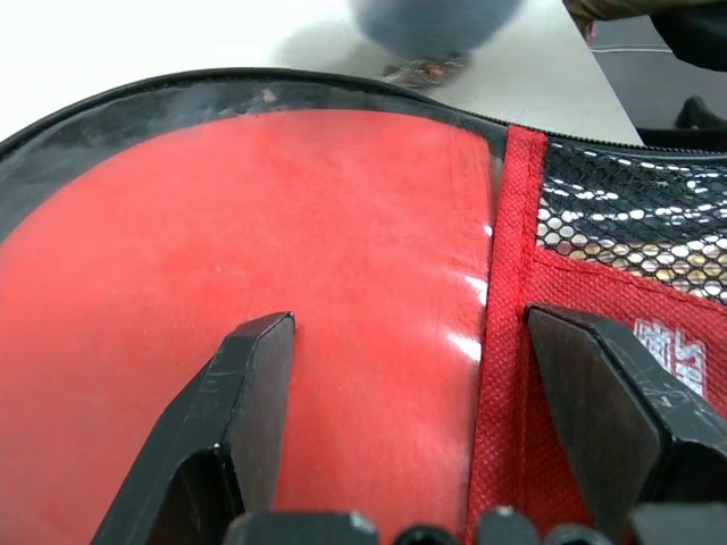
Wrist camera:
what depth is the spot at (x=335, y=413) at
I need it in inches.
=> roughly 3.8 inches
Give me the depth of the spot at (x=381, y=385). I need it in inches.
=> roughly 4.0 inches
I want to know how far the spot at (x=203, y=167) is from the camera. I need it in inches.
=> roughly 5.3 inches
Work out whether the spot at (x=410, y=461) or the spot at (x=451, y=172) is the more distant one.
=> the spot at (x=451, y=172)
How far is the spot at (x=217, y=274) from where the picture was taken in inches?
=> roughly 4.6 inches
depth of the spot at (x=483, y=241)
I need it in inches.
=> roughly 4.7 inches
